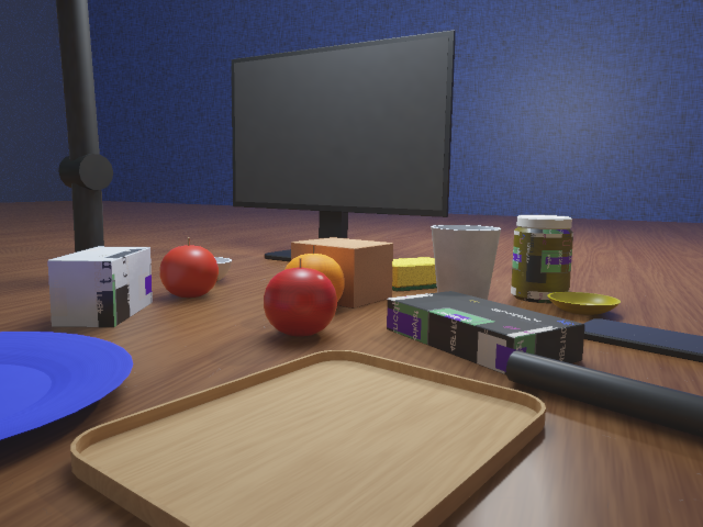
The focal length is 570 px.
- measured depth of the box at 483,328: 488 millimeters
- camera-to-monitor at 345,130 distance: 1103 millimeters
- true distance the monitor at 345,130 to the phone at 670,343: 724 millimeters
- depth at the phone at 670,343: 544 millimeters
